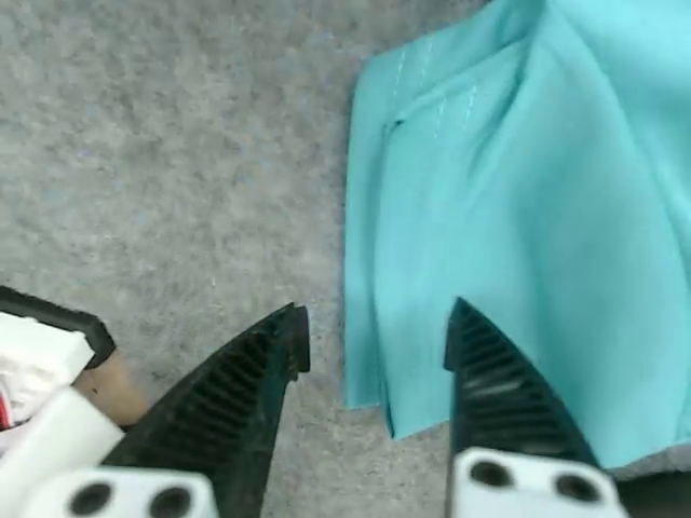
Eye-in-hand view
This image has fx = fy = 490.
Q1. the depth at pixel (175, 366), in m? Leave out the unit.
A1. 0.164

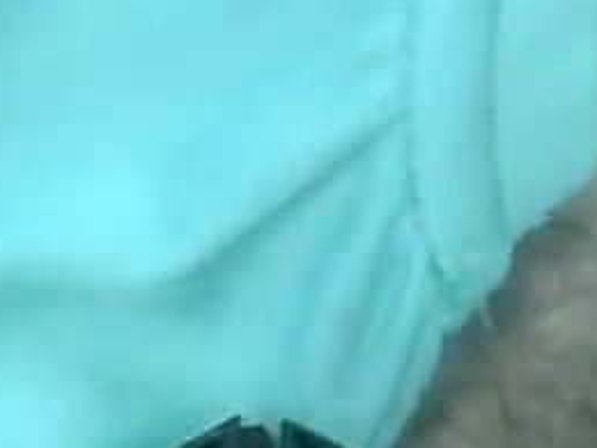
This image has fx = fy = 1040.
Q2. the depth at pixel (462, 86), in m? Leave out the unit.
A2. 0.125

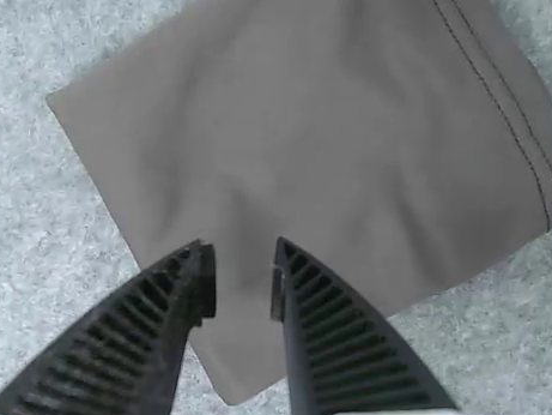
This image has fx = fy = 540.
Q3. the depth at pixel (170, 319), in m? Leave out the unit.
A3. 0.108

